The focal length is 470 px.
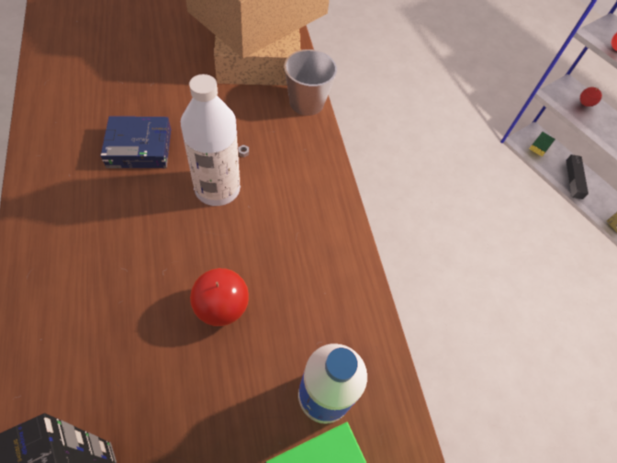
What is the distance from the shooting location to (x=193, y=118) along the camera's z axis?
55.8 centimetres

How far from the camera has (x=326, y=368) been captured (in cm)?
44.6

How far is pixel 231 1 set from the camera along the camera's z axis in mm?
694

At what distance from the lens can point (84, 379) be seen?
55.2 centimetres

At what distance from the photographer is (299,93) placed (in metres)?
0.745

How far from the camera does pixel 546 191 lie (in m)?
1.851

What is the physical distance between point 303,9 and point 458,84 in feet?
4.993

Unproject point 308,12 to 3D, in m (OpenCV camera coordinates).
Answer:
(0.001, -0.370, 0.801)

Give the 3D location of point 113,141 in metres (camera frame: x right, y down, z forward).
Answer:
(-0.287, -0.132, 0.695)

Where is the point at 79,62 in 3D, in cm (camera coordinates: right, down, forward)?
(-39.5, -29.2, 81.4)

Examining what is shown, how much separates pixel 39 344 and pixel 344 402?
1.231 ft

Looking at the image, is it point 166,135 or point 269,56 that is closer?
point 166,135

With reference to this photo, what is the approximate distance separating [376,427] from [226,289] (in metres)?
0.238

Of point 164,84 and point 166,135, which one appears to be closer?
point 166,135

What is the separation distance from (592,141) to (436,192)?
54.1cm

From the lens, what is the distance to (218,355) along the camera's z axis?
580 millimetres

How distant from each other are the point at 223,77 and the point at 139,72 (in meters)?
0.148

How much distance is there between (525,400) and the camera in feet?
4.702

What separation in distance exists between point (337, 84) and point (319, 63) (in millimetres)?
1330

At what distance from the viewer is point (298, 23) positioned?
802 mm
